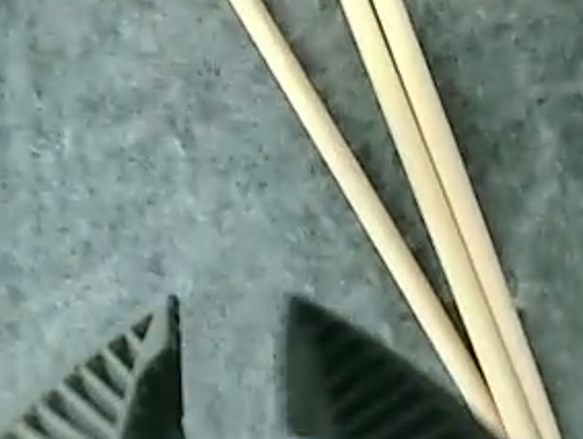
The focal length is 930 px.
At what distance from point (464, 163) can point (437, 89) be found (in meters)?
0.016

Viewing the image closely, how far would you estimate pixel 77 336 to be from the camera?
20.0 centimetres

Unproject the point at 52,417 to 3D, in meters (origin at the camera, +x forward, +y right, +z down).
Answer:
(0.105, -0.027, 0.022)

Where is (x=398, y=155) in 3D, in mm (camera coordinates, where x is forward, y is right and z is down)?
(193, 22, -13)

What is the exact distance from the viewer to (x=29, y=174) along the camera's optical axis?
0.200m

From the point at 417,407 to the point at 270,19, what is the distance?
0.348 feet

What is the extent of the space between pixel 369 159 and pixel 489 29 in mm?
36

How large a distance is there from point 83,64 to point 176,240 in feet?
0.140

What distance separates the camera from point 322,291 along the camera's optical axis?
19.6 centimetres

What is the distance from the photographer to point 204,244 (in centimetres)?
19.7

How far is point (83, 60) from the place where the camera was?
0.197m

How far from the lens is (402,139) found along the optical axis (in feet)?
0.607

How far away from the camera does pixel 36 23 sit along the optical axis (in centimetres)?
19.7

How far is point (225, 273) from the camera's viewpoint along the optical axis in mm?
197

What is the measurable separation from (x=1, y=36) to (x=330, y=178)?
0.255 ft

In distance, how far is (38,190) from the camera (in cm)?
20.0

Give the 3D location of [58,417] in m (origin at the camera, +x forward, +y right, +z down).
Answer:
(0.105, -0.026, 0.022)
